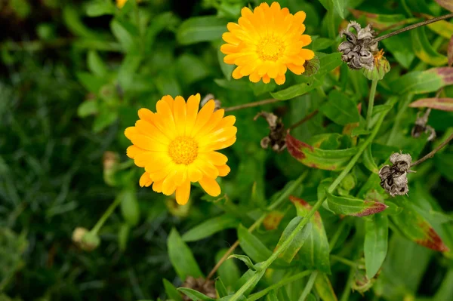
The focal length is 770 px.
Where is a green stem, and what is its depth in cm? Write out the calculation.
Pixel: (371, 104)
Opposite edges: (368, 129), (374, 79)
Size in the image = √((374 - 368)² + (129 - 79)²) = 50 px
Actual size ≈ 2.6 cm
Distance from the camera = focal length · actual size / size in the image = 770 · 2.6 / 50 = 40.0 cm
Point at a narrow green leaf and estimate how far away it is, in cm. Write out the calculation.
Pixel: (375, 243)
Opposite edges: (371, 278), (379, 214)
Size in the image = √((379 - 371)² + (278 - 214)²) = 64 px
Actual size ≈ 3.3 cm
Distance from the camera = focal length · actual size / size in the image = 770 · 3.3 / 64 = 39.7 cm
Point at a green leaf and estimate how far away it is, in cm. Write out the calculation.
Pixel: (314, 240)
Opposite edges: (301, 198), (321, 271)
Size in the image = √((321 - 301)² + (271 - 198)²) = 76 px
Actual size ≈ 3.9 cm
Distance from the camera = focal length · actual size / size in the image = 770 · 3.9 / 76 = 39.5 cm
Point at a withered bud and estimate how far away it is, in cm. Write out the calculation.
Pixel: (359, 46)
Opposite edges: (355, 21), (361, 68)
Size in the image = √((361 - 355)² + (68 - 21)²) = 47 px
Actual size ≈ 2.2 cm
Distance from the camera = focal length · actual size / size in the image = 770 · 2.2 / 47 = 36.0 cm
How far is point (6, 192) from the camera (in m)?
0.572
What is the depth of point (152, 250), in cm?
56.5
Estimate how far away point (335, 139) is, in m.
0.405
